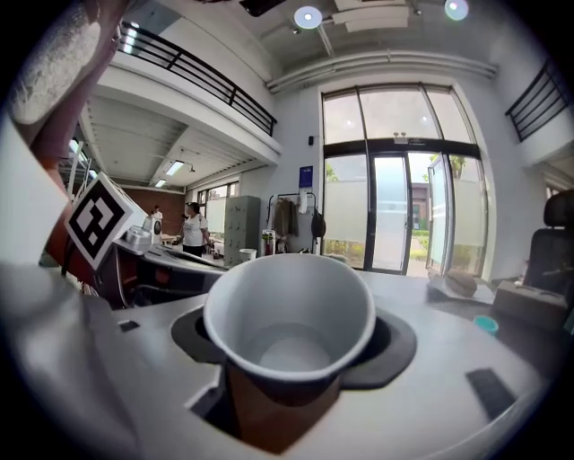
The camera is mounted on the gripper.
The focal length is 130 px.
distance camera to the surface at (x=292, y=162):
281.2 cm
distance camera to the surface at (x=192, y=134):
201.6 cm
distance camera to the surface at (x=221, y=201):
472.0 cm
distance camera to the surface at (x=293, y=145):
280.1 cm
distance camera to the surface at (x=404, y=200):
197.5 cm
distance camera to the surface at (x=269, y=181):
314.0 cm
